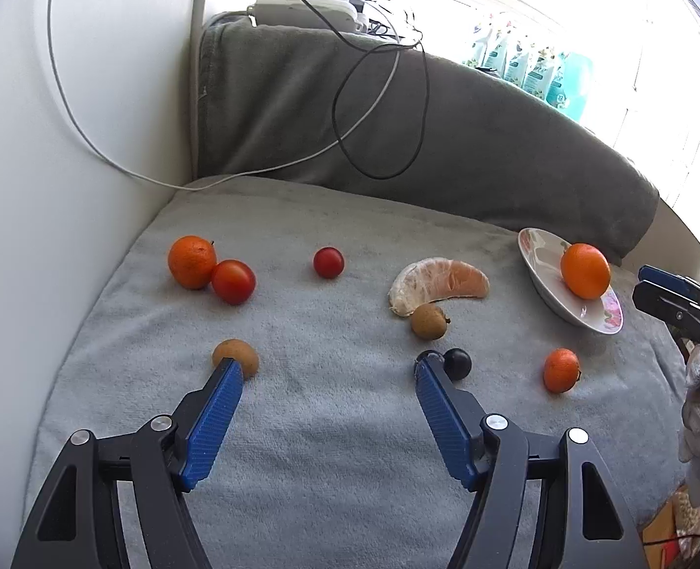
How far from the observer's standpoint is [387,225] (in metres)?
0.324

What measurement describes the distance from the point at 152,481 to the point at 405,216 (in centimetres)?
34.1

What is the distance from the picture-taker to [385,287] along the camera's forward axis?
0.847ft

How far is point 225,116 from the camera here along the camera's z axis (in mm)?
292

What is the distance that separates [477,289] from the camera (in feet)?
0.885

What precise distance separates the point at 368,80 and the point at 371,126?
0.188 feet

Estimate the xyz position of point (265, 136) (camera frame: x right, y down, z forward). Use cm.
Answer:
(-9.9, -17.8, 32.3)

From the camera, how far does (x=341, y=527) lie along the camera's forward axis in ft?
0.390

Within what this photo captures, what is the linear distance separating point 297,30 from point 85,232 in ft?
0.952

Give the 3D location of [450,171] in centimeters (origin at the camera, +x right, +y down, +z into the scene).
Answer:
(13.4, -14.6, 36.5)

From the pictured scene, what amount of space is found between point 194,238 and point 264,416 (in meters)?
0.137

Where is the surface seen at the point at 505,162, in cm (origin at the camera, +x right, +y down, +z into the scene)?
(21.4, -16.4, 35.1)

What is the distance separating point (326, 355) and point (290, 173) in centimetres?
25.8

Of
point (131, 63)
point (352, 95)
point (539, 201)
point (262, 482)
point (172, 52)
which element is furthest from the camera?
point (539, 201)

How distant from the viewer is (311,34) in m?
0.244

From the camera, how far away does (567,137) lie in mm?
315

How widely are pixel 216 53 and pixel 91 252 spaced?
0.808ft

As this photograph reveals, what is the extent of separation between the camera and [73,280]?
15.1cm

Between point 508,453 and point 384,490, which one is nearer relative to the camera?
point 508,453

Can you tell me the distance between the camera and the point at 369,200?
0.358m

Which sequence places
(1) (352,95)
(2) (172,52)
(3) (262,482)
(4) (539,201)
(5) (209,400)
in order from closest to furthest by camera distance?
1. (5) (209,400)
2. (3) (262,482)
3. (2) (172,52)
4. (1) (352,95)
5. (4) (539,201)

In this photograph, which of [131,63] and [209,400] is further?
[131,63]

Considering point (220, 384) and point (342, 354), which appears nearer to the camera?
point (220, 384)
